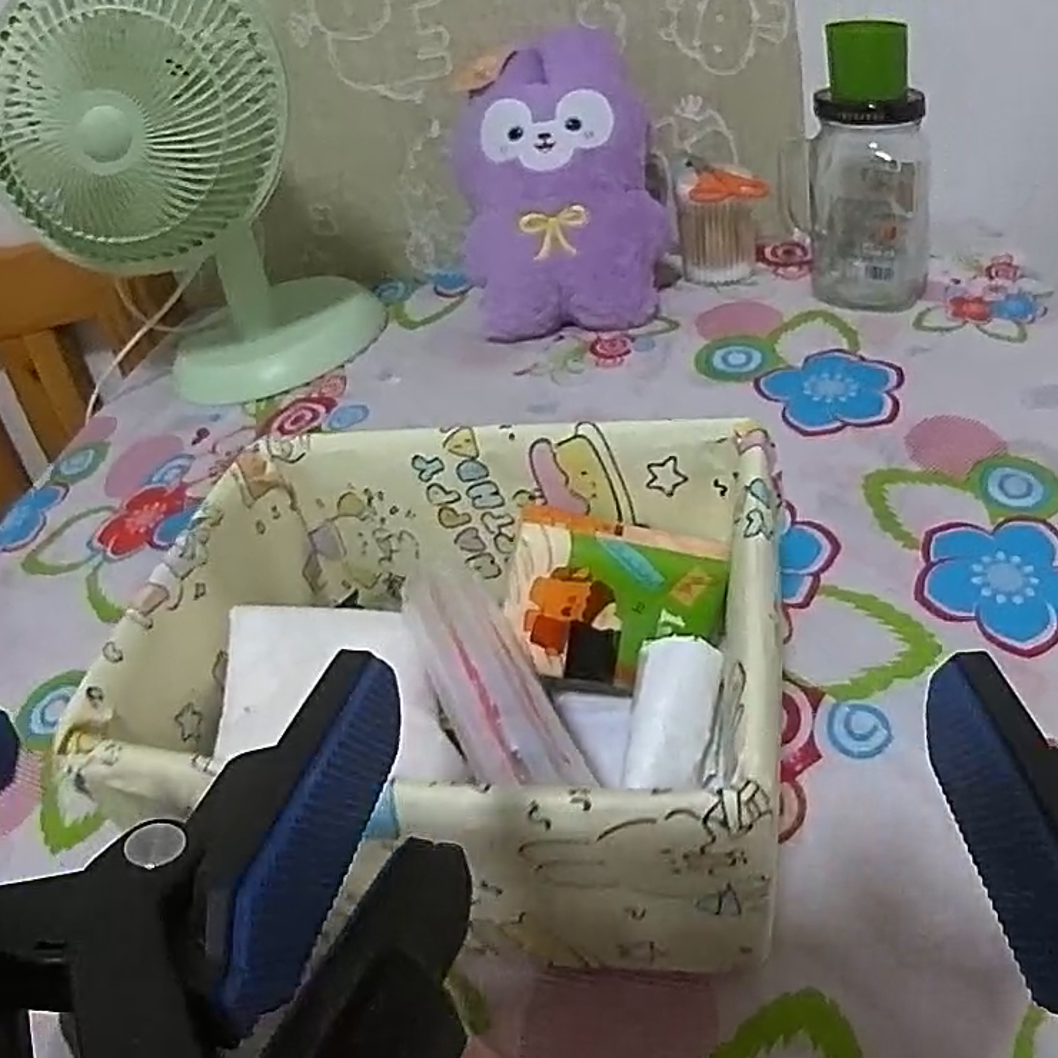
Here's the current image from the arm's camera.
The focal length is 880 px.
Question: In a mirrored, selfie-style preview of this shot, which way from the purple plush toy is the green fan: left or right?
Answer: Right

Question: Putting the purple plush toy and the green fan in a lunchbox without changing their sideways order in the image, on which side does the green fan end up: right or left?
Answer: Left

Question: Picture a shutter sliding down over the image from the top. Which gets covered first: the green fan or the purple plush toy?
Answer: The green fan

